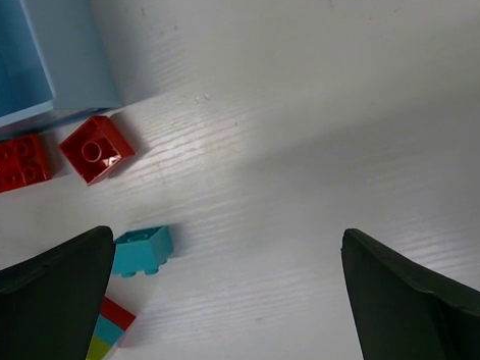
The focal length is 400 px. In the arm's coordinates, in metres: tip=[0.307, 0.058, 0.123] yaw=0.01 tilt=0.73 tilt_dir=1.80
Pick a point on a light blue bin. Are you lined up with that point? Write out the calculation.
Light blue bin: at (6, 58)
Going straight down, the gripper lands at: (266, 188)
Offset right in the image ~ -0.173 m
Offset up in the image ~ 0.084 m
Image right, in the arm's axes = (cos(yaw), sin(yaw)) = (cos(0.01), sin(0.01)) = (1.000, 0.010)
Image up, in the arm's axes = (-sin(yaw), cos(yaw)) = (-0.010, 1.000)
Move = offset right * image right + offset up * image up = -0.173 * (1.000, 0.010) + 0.084 * (-0.010, 1.000) = (-0.174, 0.082) m
New position = tip + move = (0.307, 0.058) + (-0.174, 0.082) = (0.133, 0.140) m
Distance to move = sqrt((-0.174)**2 + 0.082**2) = 0.192 m
Lined up (within 0.02 m)? 0.192 >= 0.02, so no
